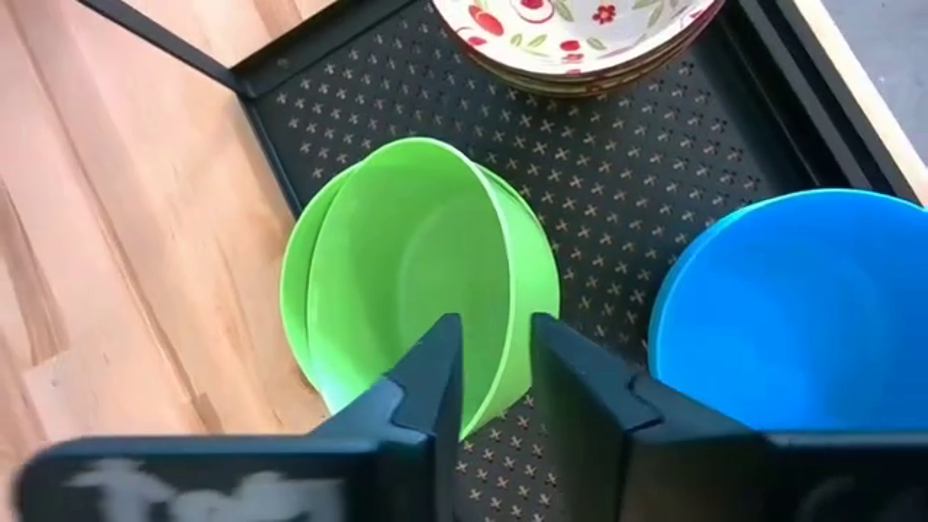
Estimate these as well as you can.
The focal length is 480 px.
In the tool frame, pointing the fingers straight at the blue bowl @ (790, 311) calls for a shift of 0.13m to the right and 0.04m down.
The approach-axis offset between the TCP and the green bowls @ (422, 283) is 0.11m.
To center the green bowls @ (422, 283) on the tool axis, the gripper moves 0.03m to the left and 0.04m down.
